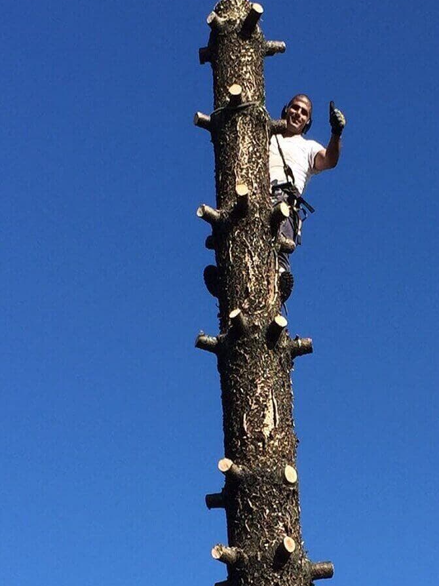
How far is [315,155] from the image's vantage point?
8399 mm

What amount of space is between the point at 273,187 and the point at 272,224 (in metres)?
1.05

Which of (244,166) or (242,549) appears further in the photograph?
(244,166)

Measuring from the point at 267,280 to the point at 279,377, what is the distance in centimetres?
61

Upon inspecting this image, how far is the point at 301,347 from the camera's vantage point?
6387mm

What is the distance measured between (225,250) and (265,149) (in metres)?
0.82

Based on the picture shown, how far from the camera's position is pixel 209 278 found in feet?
22.2

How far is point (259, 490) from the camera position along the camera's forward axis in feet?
19.1

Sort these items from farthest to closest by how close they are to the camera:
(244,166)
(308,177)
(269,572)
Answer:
(308,177) > (244,166) > (269,572)

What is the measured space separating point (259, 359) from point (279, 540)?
1.06m

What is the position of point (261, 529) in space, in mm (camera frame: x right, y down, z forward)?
(221, 1258, 5742)

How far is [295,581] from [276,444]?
76 cm

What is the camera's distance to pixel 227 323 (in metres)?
6.37

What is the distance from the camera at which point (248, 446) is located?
5.98 meters

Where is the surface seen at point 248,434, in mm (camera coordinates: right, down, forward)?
(162, 789, 6012)

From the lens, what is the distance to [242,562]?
5.66 m

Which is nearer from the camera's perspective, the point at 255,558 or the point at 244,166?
the point at 255,558

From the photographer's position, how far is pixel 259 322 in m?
6.25

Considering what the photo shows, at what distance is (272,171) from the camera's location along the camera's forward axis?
26.3 feet

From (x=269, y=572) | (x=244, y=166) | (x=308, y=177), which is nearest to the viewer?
(x=269, y=572)

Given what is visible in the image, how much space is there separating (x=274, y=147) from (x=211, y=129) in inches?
52.0

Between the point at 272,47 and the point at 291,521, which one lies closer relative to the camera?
the point at 291,521

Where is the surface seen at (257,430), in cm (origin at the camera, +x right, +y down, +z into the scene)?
(21, 77, 602)
